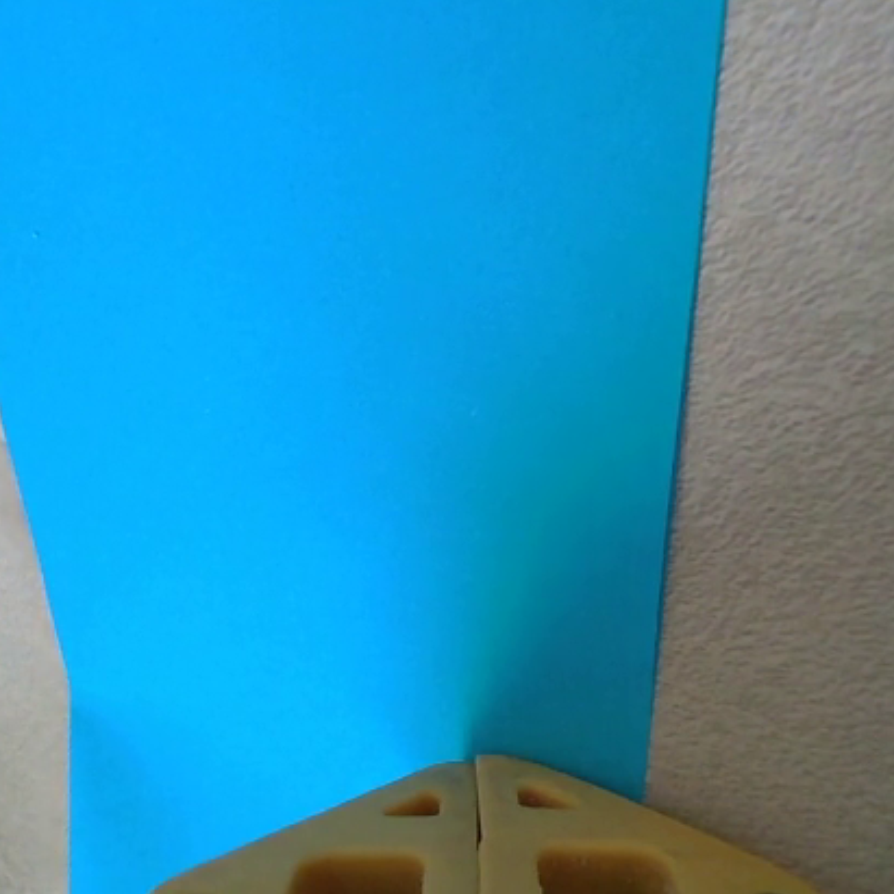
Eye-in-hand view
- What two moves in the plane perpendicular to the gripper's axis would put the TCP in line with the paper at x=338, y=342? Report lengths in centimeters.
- 1.5 cm to the left and 4.8 cm up
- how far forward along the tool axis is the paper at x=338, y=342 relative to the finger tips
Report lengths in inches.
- Roughly 0.4 in
